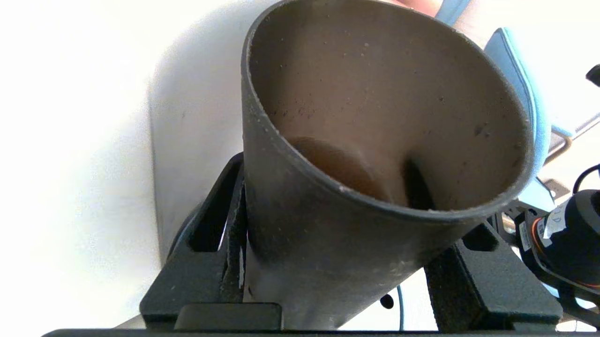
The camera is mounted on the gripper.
what is distance of the point at 491,20 to the camera
Give it in cm. Roughly is fine. Digits only.
Answer: 105
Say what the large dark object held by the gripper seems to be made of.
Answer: It looks like smooth ceramic or hard plastic with a dark brown-grey finish.
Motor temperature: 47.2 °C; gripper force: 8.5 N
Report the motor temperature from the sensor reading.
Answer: The motor temperature is 47.2 °C.
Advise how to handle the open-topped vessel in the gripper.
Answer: Grip it firmly but gently by its sides and keep it upright in case there is anything inside.
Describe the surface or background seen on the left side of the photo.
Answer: It is a plain, bright white surface with few visible details.
